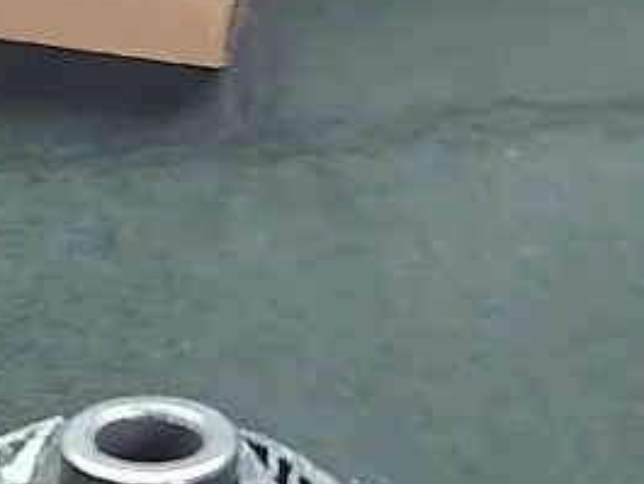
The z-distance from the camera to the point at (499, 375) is 32 cm.
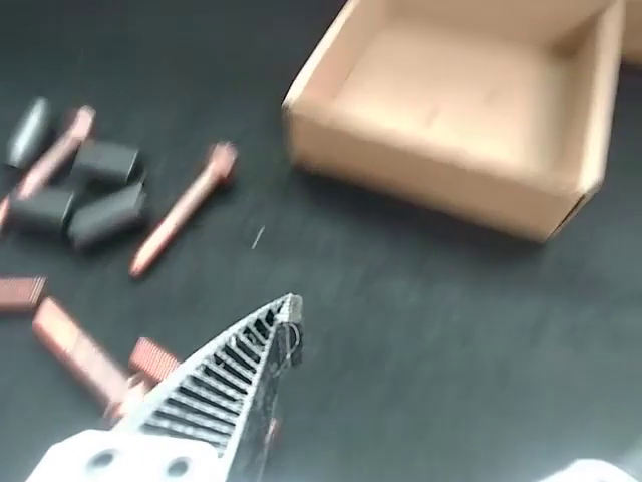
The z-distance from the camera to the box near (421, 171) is 24 cm.
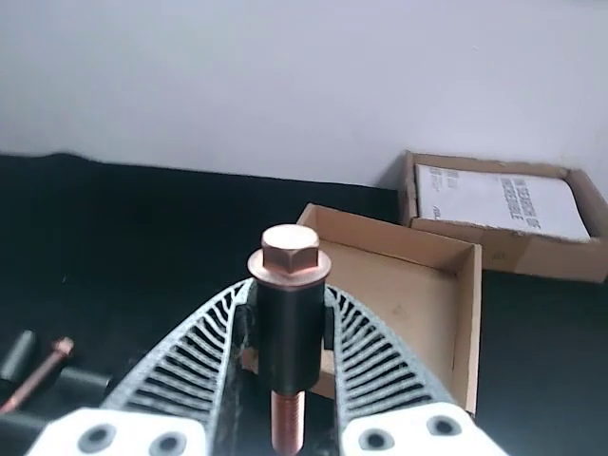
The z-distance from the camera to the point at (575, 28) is 37 cm.
